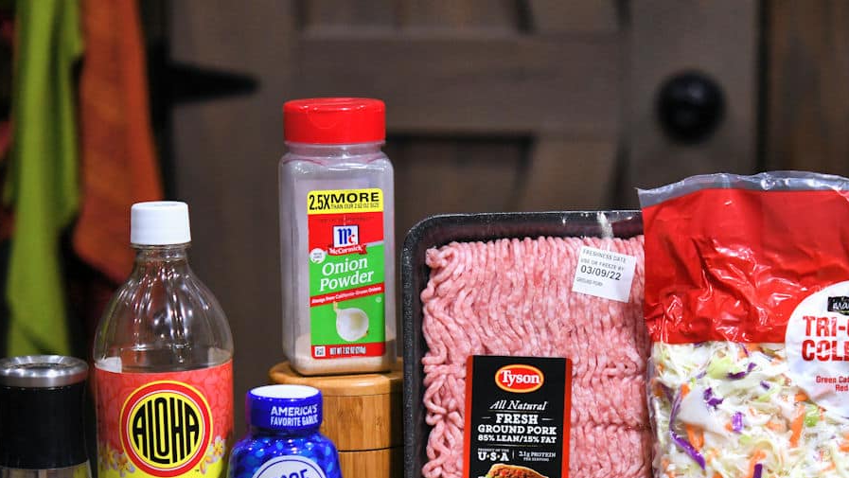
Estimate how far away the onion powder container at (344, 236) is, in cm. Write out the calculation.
Endpoints: (334, 97), (339, 374)
Physical span ~ 15.0 cm
Span in the image = sqrt((339 - 334)**2 + (374 - 97)**2) = 277 px
Focal length ~ 2730 px
Depth = focal length * physical span / span in the image = 2730 * 15.0 / 277 = 147.8 cm
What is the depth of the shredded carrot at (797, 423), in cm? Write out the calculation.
Endpoints: (801, 404), (791, 446)
Physical span ~ 2.3 cm
Span in the image = sqrt((801 - 791)**2 + (446 - 404)**2) = 43 px
Depth = focal length * physical span / span in the image = 2730 * 2.3 / 43 = 146.0 cm
